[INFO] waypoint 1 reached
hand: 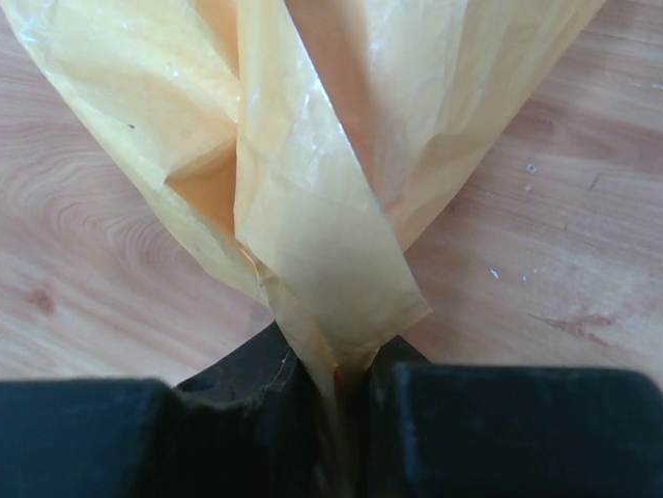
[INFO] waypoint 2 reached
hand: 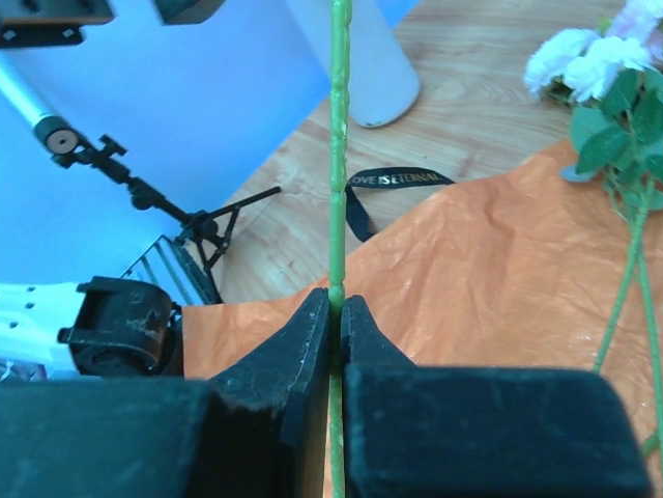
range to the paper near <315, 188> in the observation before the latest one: 73 millimeters
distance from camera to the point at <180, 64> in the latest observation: 623 millimeters
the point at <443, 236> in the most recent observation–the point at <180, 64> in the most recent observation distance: 457 millimeters
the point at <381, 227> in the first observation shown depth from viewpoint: 74 millimeters
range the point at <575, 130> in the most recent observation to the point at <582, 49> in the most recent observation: 89 millimeters
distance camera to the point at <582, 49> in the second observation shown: 386 millimeters
